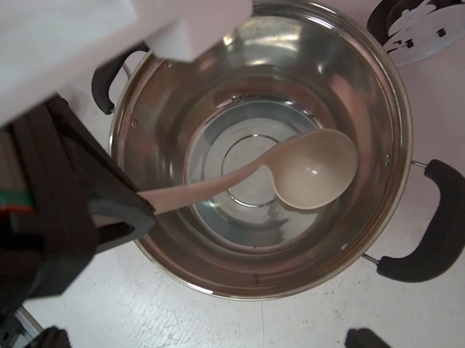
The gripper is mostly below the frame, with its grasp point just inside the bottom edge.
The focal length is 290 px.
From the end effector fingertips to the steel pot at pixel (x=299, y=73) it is 290 millimeters.
